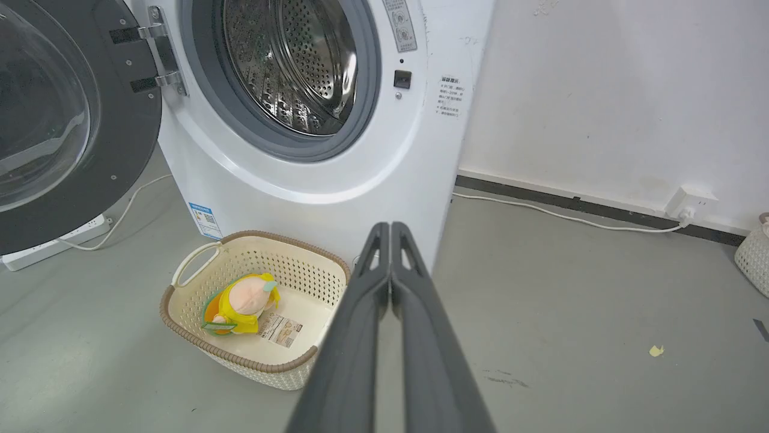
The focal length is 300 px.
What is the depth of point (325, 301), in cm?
65.1
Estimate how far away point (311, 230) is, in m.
0.61
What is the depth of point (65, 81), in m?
0.39
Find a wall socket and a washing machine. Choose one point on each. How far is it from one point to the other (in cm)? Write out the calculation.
Wall socket: at (695, 199), depth ≈ 79.1 cm
Washing machine: at (297, 98), depth ≈ 52.9 cm
Offset across the image ≈ 104.4 cm
Depth offset = 79.1 − 52.9 = 26.2 cm
Straight-line distance = √(offset across the image² + depth offset²) = √(104.4² + 26.2²) = 107.6 cm
